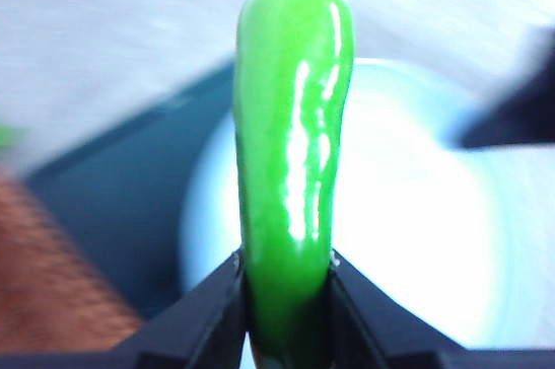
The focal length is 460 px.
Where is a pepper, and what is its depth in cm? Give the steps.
Pixel: (295, 26)
Edges: (238, 168), (336, 171)
Apparent size = sqrt((336 - 238)^2 + (171 - 168)^2) = 98 px
True size: about 2.3 cm
Distance from the camera = focal length * true size / apparent size = 460 * 2.3 / 98 = 10.8 cm
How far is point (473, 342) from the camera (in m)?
0.363
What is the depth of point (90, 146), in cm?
38.7
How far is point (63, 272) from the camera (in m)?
0.276
